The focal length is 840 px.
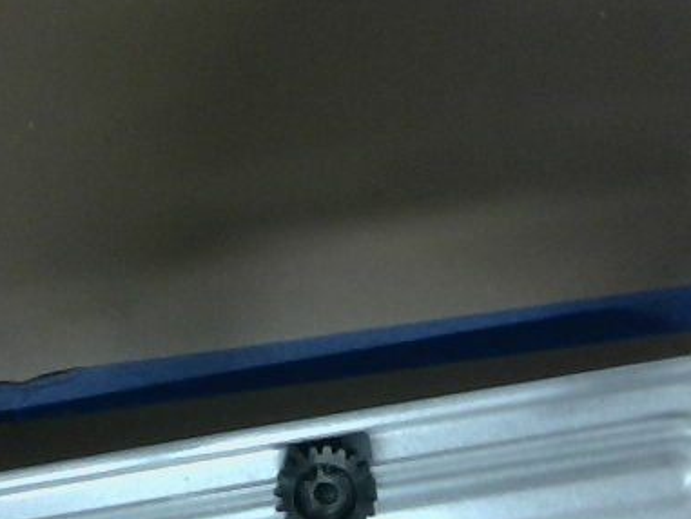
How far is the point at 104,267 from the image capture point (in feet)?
0.60

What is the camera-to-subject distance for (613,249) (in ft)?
0.61

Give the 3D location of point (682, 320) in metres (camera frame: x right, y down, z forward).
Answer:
(0.072, 0.013, 0.186)

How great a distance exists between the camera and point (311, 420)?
0.18m

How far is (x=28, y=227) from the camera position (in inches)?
7.12

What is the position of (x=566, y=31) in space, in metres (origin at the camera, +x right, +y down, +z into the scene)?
(0.046, -0.048, 0.181)

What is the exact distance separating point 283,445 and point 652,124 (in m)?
0.10

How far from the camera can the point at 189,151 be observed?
0.18 metres

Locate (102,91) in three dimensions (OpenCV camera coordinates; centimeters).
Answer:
(-5.2, -3.6, 17.9)

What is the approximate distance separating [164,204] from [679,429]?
0.395 ft

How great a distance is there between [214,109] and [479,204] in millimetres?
60

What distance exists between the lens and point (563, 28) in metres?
0.18

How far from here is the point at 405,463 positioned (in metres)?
0.18

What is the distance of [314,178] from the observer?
182 mm

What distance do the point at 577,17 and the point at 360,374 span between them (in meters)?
0.09

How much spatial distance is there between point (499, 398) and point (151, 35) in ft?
0.35

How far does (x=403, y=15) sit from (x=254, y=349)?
0.256ft

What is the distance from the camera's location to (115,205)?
0.18m
